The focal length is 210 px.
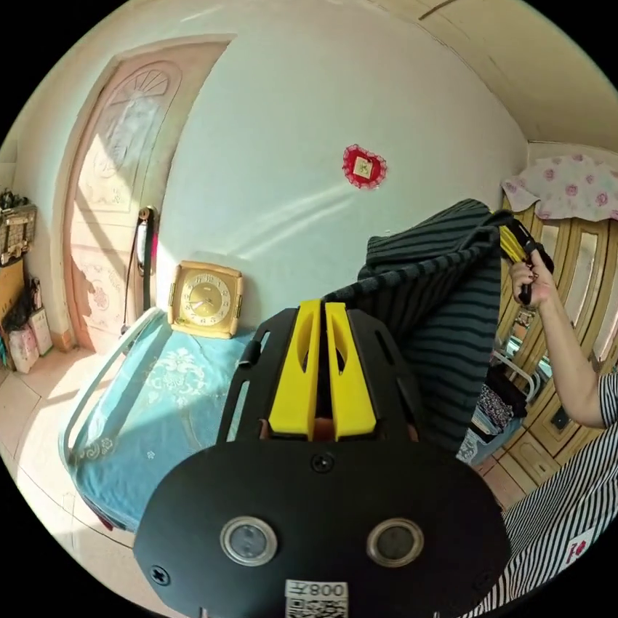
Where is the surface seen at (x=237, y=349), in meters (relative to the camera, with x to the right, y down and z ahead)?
(-0.395, 0.220, 1.082)

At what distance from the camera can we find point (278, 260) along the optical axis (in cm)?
117.2

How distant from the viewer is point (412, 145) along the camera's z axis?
3.221 ft

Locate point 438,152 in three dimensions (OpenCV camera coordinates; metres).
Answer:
(0.897, -1.117, 1.006)

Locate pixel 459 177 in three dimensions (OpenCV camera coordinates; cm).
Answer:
(112.4, -100.8, 108.9)

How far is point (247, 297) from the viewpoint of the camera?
4.004 ft

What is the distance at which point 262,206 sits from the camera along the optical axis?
1038mm

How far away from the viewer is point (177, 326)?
1.05 metres

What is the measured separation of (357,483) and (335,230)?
1.23 m

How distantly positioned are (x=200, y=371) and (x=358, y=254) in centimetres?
108.8

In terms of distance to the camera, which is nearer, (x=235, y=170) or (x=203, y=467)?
(x=203, y=467)

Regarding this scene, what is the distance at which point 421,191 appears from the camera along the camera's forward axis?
111.5 cm

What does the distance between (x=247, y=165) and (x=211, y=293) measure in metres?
0.74

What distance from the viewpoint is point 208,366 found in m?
0.91

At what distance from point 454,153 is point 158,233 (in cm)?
210.8

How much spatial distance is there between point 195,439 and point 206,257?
0.94 m

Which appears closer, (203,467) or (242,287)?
(203,467)

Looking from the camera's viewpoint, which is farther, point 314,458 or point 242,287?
point 242,287

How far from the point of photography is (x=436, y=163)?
1.04 metres

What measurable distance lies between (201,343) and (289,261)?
0.68m

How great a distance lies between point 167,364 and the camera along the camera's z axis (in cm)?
81.9
